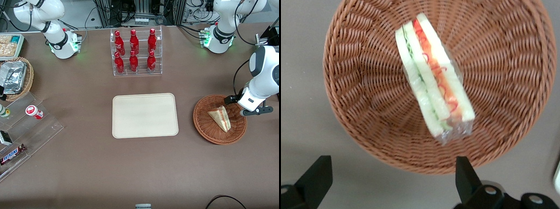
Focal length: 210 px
Query: Could you estimate how far the wedge at (433, 92) is from the fingertips of the gripper (centimeters)?
Result: Approximately 8.2 cm.
